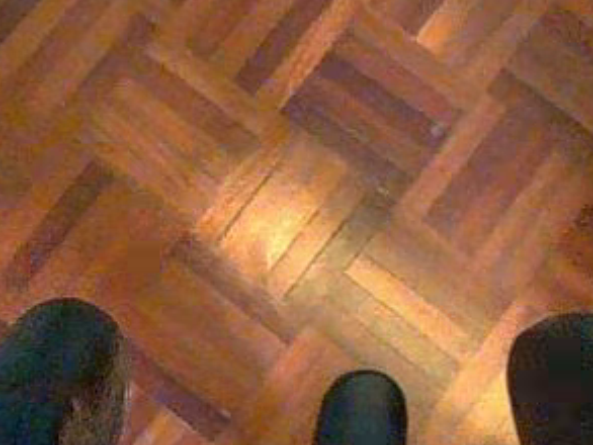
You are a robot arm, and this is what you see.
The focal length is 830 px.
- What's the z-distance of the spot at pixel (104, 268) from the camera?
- 658 millimeters
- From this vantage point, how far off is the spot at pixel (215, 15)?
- 707 millimeters
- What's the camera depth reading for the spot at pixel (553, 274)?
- 673 millimeters
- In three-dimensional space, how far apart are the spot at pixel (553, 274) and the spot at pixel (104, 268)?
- 364 millimeters
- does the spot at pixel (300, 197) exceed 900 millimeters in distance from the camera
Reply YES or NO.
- NO
